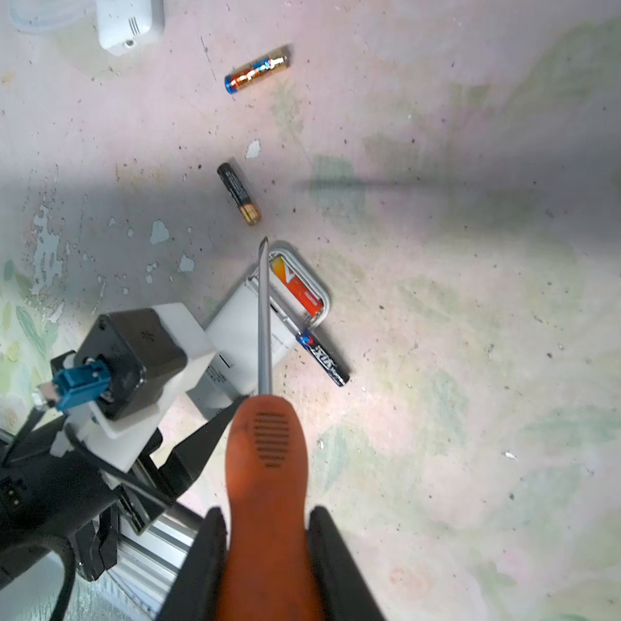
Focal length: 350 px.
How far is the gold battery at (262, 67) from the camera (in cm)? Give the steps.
Physical span: about 4.5 cm
Endpoints: (224, 86), (291, 53)
Apparent span = sqrt((291 - 224)^2 + (86 - 53)^2) = 75 px
Depth = focal length * physical span / apparent span = 350 * 4.5 / 75 = 21.0 cm
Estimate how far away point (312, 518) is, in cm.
8.8
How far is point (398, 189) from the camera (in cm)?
20.1
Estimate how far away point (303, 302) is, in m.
0.228
